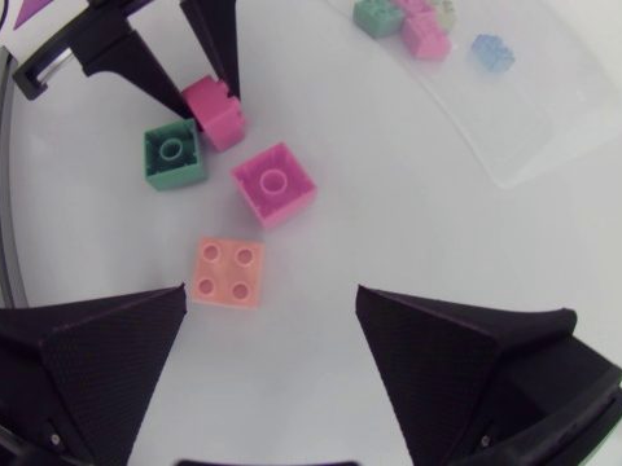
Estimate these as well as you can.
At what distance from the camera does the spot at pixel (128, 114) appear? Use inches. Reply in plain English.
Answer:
The spot at pixel (128, 114) sits about 6.6 inches away.
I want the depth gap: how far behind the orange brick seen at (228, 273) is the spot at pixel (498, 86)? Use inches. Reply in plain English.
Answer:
The spot at pixel (498, 86) is farther by 2.9 inches.
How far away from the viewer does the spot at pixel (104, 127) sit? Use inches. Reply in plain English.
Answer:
Close to 6.4 inches.
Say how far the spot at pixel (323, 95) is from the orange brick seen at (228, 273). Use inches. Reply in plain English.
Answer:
Looks like 5.1 inches.
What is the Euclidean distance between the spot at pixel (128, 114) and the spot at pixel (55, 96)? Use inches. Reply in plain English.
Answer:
I get 4.2 inches.
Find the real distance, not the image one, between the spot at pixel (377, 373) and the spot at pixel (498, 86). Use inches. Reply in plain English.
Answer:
Roughly 10.0 inches.
